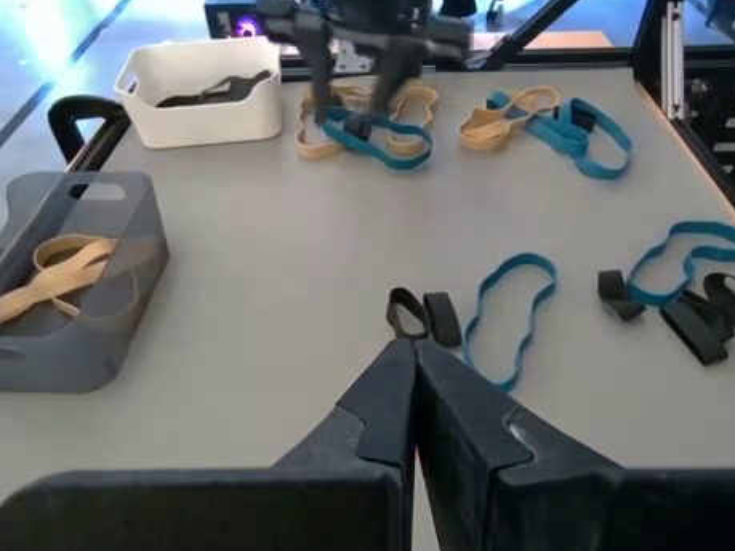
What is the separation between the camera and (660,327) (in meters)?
0.43

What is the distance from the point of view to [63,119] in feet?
2.21

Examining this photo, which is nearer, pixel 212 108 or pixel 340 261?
pixel 340 261

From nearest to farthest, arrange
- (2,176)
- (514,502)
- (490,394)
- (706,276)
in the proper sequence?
(514,502) < (490,394) < (706,276) < (2,176)

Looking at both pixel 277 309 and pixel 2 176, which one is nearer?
pixel 277 309

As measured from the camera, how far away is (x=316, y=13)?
1.349 feet

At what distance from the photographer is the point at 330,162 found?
2.015 ft

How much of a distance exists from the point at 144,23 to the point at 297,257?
11.348 ft

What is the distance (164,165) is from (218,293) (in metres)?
0.24

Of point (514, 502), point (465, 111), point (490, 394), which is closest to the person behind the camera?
point (514, 502)

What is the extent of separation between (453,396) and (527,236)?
46.0 centimetres

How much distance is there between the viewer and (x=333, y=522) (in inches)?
1.42

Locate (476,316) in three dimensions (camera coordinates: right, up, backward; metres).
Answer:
(0.091, -0.034, -0.436)

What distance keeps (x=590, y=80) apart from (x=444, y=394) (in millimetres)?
781

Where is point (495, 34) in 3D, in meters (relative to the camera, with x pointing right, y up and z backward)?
(0.199, 0.375, -0.804)

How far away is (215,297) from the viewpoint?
1.540ft

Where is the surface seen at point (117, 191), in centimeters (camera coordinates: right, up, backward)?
(-24.8, 8.3, -50.9)

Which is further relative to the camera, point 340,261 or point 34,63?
point 34,63

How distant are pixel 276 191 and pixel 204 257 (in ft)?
0.39

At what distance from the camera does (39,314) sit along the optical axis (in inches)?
17.80

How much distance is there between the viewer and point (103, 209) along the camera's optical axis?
0.50 meters

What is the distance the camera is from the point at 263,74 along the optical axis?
71.3cm

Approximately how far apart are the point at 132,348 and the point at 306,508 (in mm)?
442
